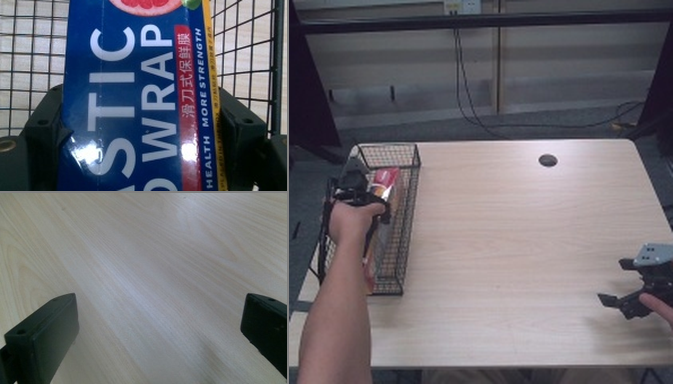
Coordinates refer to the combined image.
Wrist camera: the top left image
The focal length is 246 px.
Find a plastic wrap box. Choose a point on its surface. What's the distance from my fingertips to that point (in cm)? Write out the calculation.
Where the fingertips would meet: pixel (131, 101), depth ≈ 11.4 cm
Plastic wrap box: pixel (133, 96), depth ≈ 7.4 cm
Ahead = object depth − fingertip depth = 7.4 − 11.4 = -4.0 cm
Right of the fingertips ≈ -0.3 cm
Down from the fingertips ≈ -0.4 cm
Distance = √(ahead² + right² + down²) = √((-4.0)² + (-0.3)² + (-0.4)²) = 4.0 cm
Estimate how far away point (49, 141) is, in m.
0.070
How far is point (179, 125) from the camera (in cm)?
7.2
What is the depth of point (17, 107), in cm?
17.0
